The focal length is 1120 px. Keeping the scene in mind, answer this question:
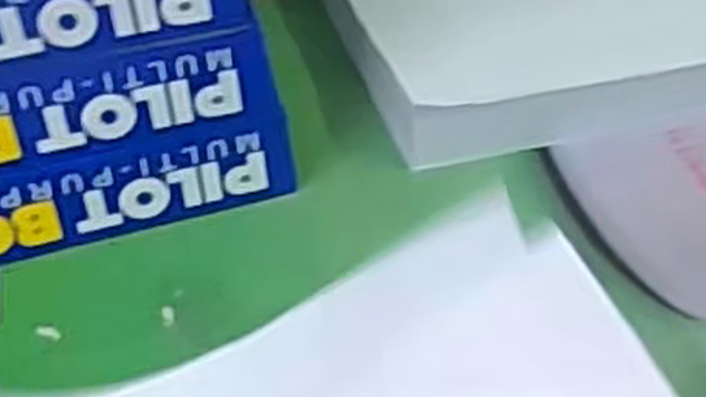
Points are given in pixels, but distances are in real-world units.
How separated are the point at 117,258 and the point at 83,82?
9.0cm

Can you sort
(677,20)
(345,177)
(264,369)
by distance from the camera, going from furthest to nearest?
(677,20) → (345,177) → (264,369)

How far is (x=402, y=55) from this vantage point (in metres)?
0.622

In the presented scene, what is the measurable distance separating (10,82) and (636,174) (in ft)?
1.015

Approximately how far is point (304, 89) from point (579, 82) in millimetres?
157

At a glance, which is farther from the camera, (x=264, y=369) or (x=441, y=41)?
(x=441, y=41)

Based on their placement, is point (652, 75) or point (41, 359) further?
point (652, 75)

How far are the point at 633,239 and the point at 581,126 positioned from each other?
0.290 ft

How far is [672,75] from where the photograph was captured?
2.042 feet

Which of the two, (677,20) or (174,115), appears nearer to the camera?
(174,115)

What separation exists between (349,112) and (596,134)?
137mm

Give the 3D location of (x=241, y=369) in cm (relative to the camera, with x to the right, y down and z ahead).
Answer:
(-4.3, 6.6, 43.6)

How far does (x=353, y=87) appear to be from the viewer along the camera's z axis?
647mm

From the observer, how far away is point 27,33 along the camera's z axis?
0.476 meters

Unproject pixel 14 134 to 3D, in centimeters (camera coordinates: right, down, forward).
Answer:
(-15.0, -2.9, 50.3)

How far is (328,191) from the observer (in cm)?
57.1

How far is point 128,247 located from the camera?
54.2 centimetres

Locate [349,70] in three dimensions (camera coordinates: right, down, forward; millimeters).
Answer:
(-2, -76, 661)

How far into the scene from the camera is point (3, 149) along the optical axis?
0.506m

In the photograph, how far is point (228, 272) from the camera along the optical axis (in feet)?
1.735

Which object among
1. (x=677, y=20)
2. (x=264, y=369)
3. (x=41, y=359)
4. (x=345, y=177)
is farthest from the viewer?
(x=677, y=20)

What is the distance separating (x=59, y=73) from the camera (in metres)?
0.492

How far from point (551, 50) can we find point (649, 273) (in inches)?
6.78
